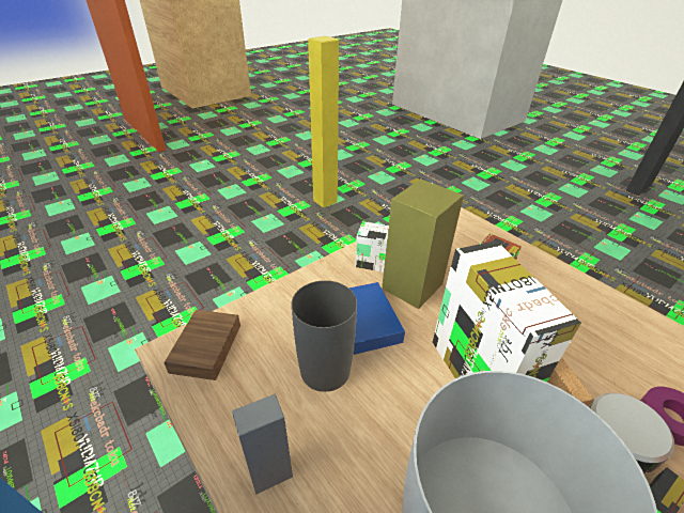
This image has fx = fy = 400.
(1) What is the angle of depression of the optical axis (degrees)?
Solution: 39
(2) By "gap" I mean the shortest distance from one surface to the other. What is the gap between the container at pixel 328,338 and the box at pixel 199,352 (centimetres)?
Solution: 10.5
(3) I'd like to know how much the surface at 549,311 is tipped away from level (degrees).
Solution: 0
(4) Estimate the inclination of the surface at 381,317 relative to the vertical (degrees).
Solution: 90
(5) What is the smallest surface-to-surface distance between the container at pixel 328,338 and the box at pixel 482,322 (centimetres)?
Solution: 12.5
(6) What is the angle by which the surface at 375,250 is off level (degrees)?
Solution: 90
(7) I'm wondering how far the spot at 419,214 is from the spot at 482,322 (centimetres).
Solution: 17.1
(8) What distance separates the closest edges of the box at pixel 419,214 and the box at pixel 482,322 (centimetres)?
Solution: 6.6
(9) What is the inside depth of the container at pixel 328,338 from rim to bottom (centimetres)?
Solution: 12.4
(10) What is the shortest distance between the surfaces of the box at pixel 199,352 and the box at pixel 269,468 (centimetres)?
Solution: 13.3
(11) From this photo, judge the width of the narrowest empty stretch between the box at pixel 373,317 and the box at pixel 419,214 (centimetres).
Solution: 1.4
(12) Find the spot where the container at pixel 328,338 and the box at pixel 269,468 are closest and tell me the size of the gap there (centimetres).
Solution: 8.6
